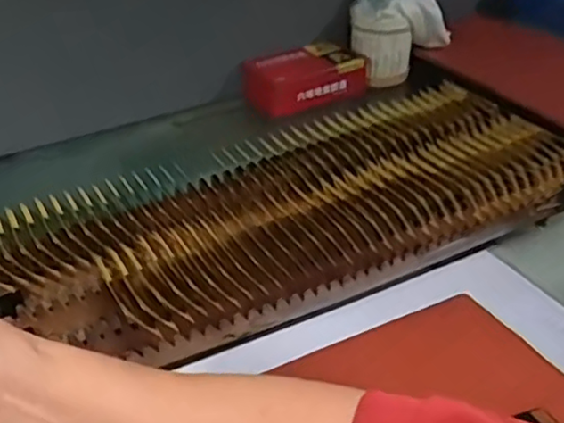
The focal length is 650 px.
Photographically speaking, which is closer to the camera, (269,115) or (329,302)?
(329,302)

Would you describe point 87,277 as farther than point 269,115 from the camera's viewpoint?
No

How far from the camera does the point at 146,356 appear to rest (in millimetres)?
523

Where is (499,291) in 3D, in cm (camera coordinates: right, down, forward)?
(20.8, 7.9, 65.6)

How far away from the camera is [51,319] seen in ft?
1.728

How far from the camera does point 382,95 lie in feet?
3.617

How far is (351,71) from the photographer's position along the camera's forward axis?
1017mm

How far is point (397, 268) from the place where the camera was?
0.642 m

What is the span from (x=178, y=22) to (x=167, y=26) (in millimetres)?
24

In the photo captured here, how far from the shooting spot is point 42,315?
52.3 centimetres

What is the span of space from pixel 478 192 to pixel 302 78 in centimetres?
42.6

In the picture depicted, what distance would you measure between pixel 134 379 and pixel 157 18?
0.984 metres

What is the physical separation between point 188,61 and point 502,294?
74.5cm

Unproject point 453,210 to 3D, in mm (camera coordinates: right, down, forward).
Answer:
(157, 1, 631)

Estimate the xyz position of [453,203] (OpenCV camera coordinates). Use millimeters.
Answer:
(155, -6, 625)

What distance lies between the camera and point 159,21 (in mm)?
1165

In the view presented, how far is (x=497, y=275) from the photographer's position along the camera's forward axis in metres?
0.661

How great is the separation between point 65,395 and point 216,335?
283 millimetres

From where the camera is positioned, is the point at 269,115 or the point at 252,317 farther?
the point at 269,115

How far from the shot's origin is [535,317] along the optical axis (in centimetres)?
63.1

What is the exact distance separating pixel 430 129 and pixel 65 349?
522mm
